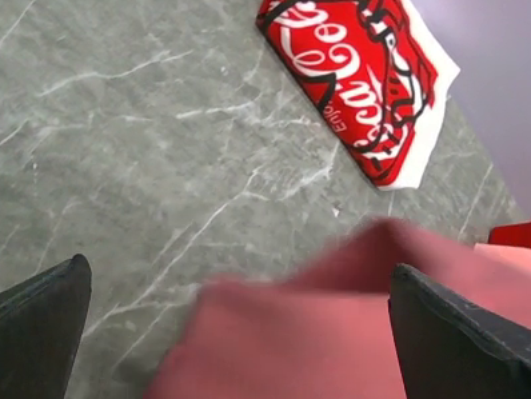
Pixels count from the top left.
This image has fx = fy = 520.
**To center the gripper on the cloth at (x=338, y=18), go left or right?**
Right.

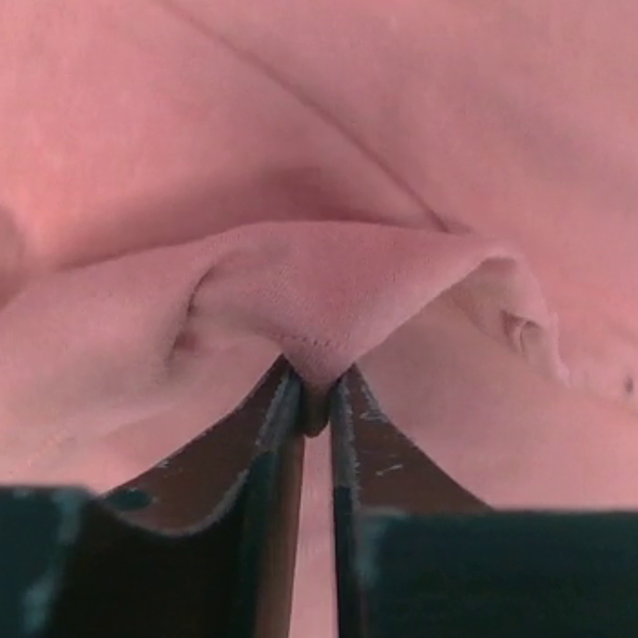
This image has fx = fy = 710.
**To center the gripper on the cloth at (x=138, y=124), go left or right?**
Left.

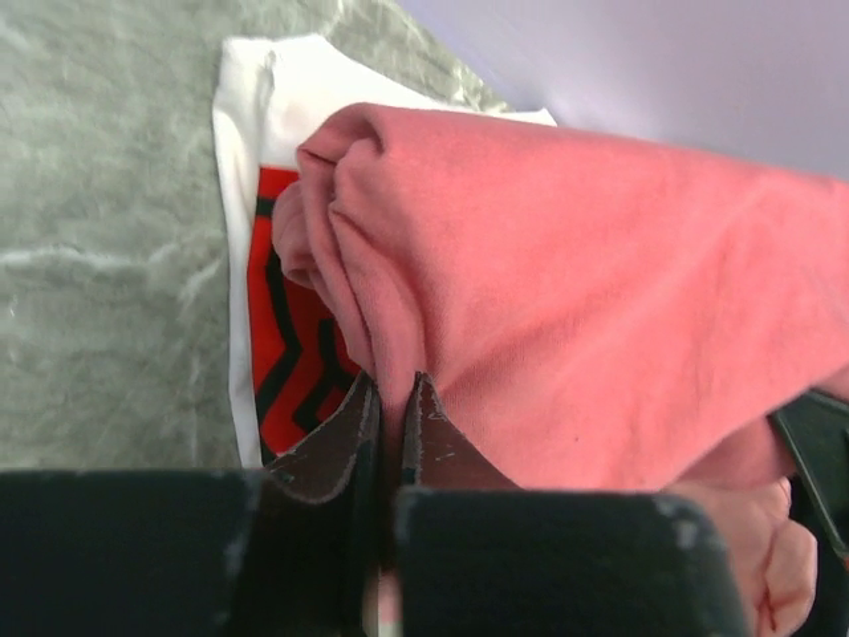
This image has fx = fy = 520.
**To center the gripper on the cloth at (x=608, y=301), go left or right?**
Right.

